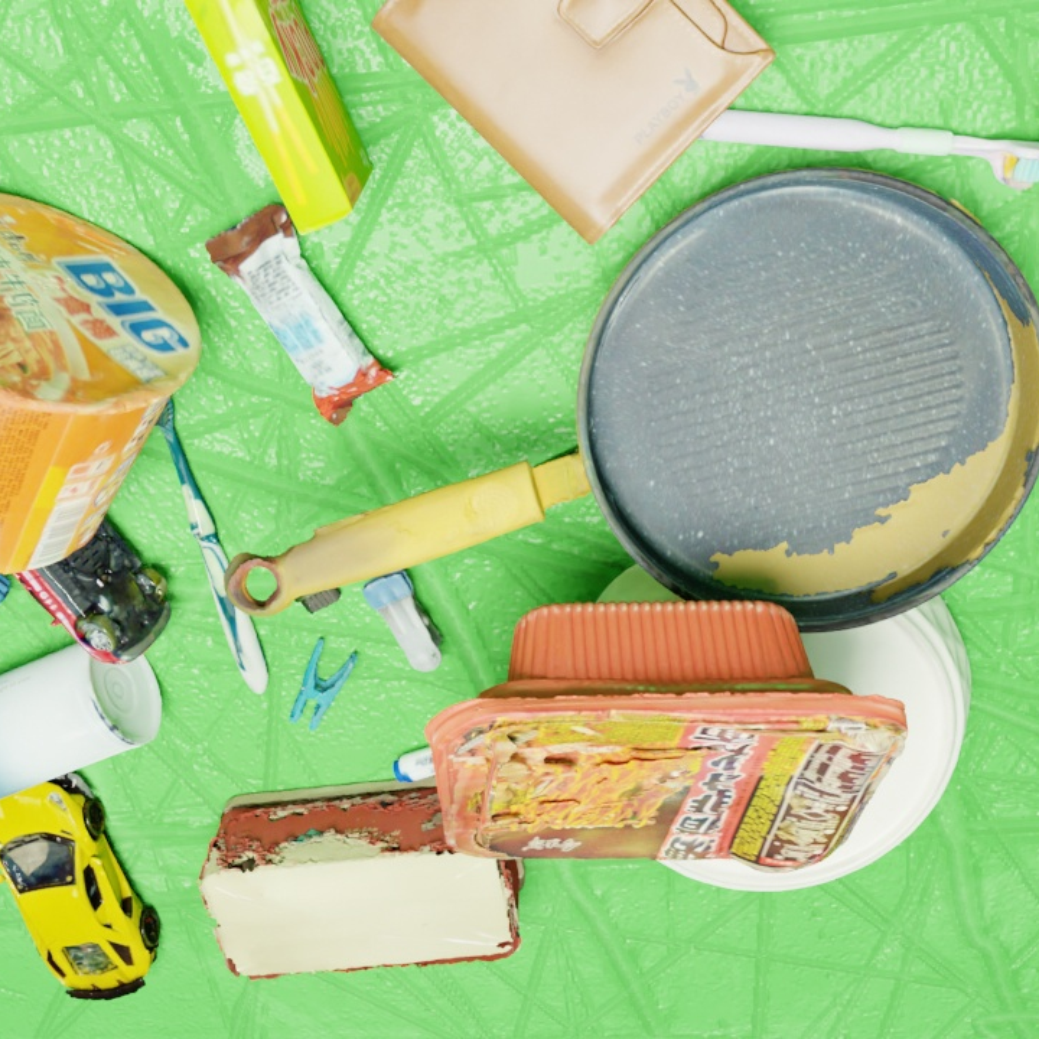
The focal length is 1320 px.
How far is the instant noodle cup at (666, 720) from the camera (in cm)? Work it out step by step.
Edge pixels: (428, 723), (904, 745)
Physical span ≈ 20.5 cm
Span in the image = √((904 - 428)² + (745 - 723)²) = 477 px
Distance = focal length · physical span / span in the image = 1320 · 20.5 / 477 = 56.7 cm
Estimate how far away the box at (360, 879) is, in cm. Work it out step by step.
Edge pixels: (199, 888), (520, 863)
Physical span ≈ 17.7 cm
Span in the image = √((520 - 199)² + (888 - 863)²) = 322 px
Distance = focal length · physical span / span in the image = 1320 · 17.7 / 322 = 72.6 cm
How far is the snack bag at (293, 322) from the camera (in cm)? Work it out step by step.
Edge pixels: (224, 231), (345, 418)
Physical span ≈ 10.2 cm
Span in the image = √((345 - 224)² + (418 - 231)²) = 223 px
Distance = focal length · physical span / span in the image = 1320 · 10.2 / 223 = 60.4 cm
